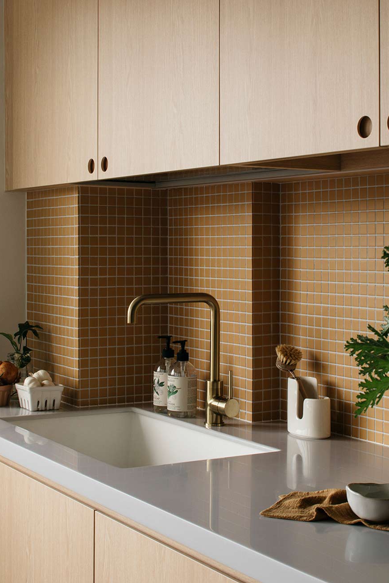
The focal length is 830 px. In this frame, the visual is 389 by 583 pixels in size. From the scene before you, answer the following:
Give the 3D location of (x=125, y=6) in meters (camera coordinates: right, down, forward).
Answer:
(-0.18, -0.73, 2.14)

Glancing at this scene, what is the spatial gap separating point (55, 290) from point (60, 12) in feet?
2.84

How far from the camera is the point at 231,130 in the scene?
1779mm

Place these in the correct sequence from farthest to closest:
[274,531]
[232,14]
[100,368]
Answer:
1. [100,368]
2. [232,14]
3. [274,531]

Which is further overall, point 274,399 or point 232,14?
point 274,399

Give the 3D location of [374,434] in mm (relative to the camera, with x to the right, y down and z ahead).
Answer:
(439, 351, 2012)

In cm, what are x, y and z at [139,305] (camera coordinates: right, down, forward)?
(-14, 4, 213)

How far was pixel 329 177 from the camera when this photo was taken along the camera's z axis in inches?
83.1

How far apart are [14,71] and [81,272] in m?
0.73

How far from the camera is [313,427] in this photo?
2.06m

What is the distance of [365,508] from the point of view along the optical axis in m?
1.36

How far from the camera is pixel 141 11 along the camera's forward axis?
81.6 inches

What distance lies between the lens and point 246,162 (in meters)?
1.74

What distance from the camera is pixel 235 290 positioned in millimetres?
2348

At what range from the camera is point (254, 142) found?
1711 mm

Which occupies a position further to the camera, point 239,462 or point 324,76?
point 239,462

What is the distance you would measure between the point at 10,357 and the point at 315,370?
3.47 feet

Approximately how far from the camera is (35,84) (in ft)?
8.52

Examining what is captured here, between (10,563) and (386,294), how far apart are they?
1162 mm

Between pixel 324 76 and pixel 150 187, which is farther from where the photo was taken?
pixel 150 187

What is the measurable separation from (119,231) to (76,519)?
3.60 ft

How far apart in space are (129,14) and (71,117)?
0.39 metres

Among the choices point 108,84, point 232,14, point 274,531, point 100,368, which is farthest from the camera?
point 100,368
